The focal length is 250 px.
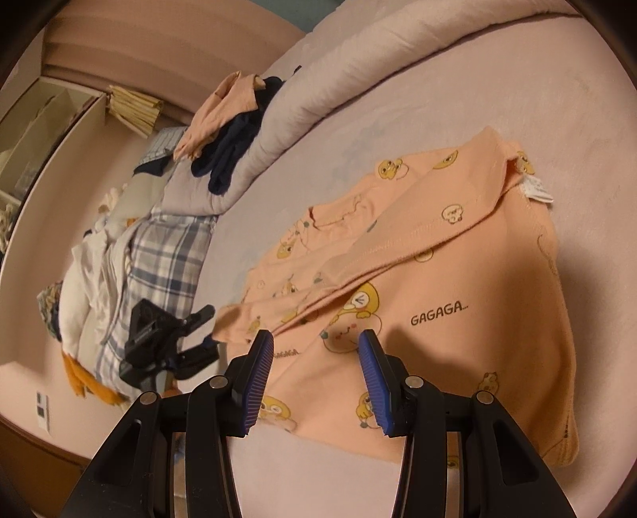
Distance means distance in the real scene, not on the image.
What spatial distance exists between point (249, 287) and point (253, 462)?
0.24 meters

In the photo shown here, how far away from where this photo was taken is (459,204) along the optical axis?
124 millimetres

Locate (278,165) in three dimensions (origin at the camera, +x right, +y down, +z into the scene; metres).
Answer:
(-0.079, -0.223, 0.473)

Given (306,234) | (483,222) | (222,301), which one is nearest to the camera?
(483,222)

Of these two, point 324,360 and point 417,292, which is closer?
point 417,292

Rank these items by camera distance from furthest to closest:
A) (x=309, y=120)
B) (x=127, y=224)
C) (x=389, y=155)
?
(x=127, y=224), (x=309, y=120), (x=389, y=155)

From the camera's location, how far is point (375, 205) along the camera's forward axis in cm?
20.3

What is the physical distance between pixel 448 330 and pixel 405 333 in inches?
1.06

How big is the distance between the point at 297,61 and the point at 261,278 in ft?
2.10

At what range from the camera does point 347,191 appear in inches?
9.97

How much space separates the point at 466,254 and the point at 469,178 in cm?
4.9

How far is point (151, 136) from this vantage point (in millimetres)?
1130

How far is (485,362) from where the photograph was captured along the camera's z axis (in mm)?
94

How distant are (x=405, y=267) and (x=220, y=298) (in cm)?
41.5

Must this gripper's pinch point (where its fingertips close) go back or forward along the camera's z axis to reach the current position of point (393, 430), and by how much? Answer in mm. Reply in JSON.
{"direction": "back", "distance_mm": 66}

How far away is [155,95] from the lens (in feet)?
3.02

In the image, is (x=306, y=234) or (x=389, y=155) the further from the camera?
(x=306, y=234)

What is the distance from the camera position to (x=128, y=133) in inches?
41.05

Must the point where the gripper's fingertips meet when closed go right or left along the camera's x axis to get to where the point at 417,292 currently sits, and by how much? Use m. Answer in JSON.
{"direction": "right", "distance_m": 0.058}

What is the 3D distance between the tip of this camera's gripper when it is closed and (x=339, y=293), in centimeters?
4.9

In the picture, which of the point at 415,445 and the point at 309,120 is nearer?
the point at 415,445

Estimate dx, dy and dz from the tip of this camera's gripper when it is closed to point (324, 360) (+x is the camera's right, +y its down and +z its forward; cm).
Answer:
(0.4, 2.3, 3.0)

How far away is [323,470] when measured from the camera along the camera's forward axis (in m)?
0.15

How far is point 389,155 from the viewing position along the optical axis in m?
0.22

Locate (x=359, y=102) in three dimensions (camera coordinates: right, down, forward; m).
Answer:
(0.065, -0.261, 0.308)

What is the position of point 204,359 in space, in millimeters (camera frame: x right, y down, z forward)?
(-162, 125, 314)

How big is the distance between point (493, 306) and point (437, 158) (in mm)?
121
